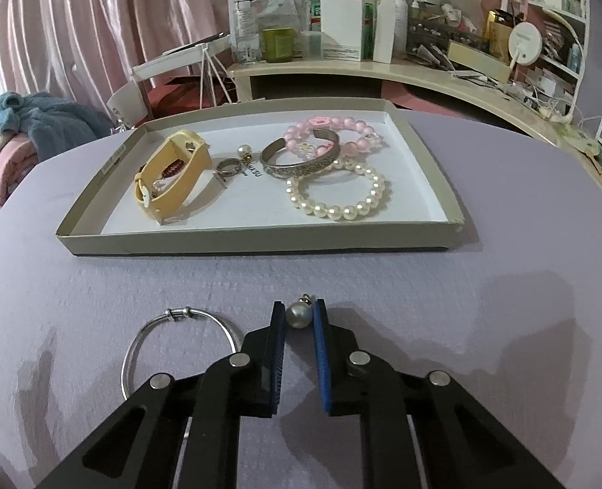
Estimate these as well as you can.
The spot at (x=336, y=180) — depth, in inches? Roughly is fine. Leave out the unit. 8
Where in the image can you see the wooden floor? No wooden floor in view
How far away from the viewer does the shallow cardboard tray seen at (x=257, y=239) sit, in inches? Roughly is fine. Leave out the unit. 6
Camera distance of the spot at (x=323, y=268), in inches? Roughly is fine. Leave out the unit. 6
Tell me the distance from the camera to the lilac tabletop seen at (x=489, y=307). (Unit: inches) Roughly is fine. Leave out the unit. 5
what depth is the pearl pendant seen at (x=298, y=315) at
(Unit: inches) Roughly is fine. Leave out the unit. 5
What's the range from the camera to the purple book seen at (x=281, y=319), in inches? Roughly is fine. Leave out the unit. Not in this picture
